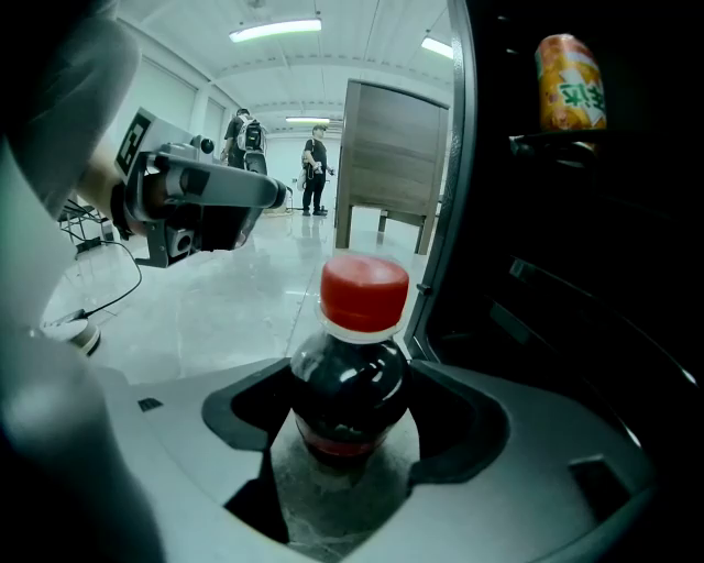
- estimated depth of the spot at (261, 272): 0.432 m
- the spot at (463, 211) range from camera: 0.126 m
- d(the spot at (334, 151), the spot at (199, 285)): 5.812 m
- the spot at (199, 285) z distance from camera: 0.327 m
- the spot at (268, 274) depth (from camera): 0.426 m
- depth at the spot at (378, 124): 0.529 m
